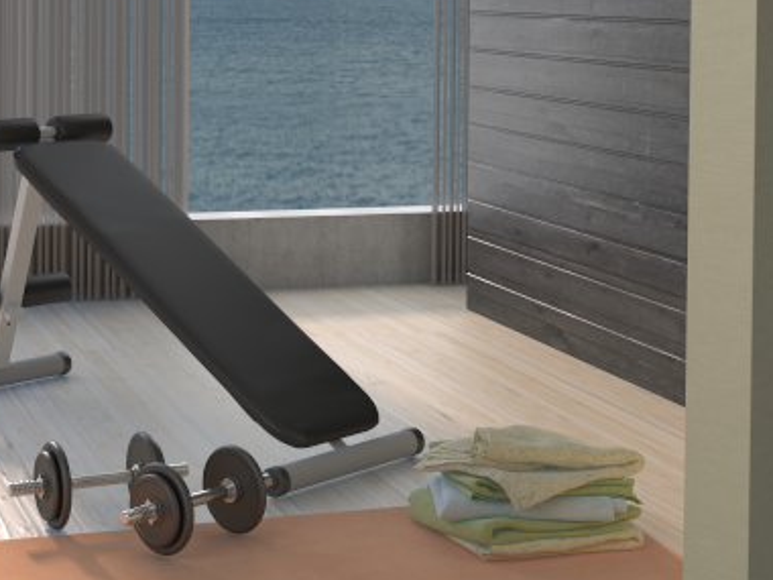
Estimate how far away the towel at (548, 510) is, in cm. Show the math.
Edge pixels: (429, 490), (623, 515)
True size ≈ 39.8 cm
Apparent size = sqrt((623 - 429)^2 + (515 - 490)^2) = 196 px
Focal length ≈ 1800 px
Distance = focal length * true size / apparent size = 1800 * 39.8 / 196 = 365.5 cm
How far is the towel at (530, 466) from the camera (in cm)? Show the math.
Edge pixels: (437, 441), (627, 483)
True size ≈ 39.4 cm
Apparent size = sqrt((627 - 437)^2 + (483 - 441)^2) = 195 px
Distance = focal length * true size / apparent size = 1800 * 39.4 / 195 = 363.7 cm
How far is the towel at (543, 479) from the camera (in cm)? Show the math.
Edge pixels: (421, 453), (634, 477)
True size ≈ 43.8 cm
Apparent size = sqrt((634 - 421)^2 + (477 - 453)^2) = 214 px
Distance = focal length * true size / apparent size = 1800 * 43.8 / 214 = 368.4 cm
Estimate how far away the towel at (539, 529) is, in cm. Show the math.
Edge pixels: (410, 511), (635, 526)
True size ≈ 45.6 cm
Apparent size = sqrt((635 - 410)^2 + (526 - 511)^2) = 225 px
Distance = focal length * true size / apparent size = 1800 * 45.6 / 225 = 364.8 cm
